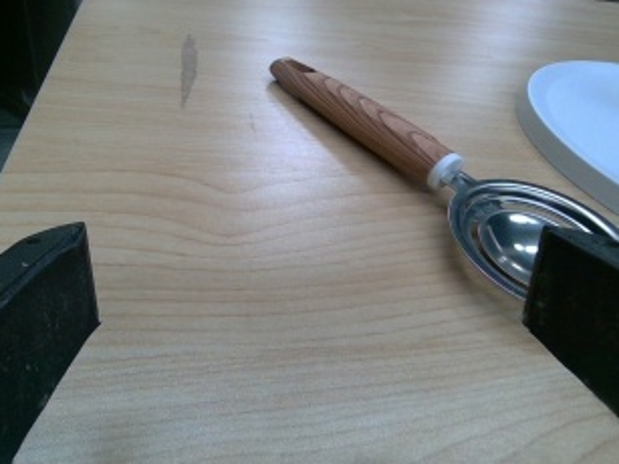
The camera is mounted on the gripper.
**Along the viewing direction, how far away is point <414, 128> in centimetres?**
20.3 centimetres.

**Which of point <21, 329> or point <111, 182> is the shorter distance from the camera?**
Point <21, 329>.

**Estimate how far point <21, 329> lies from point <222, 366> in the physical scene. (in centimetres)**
7.1 centimetres.

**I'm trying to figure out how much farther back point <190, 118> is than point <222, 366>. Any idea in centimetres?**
8.7 centimetres.

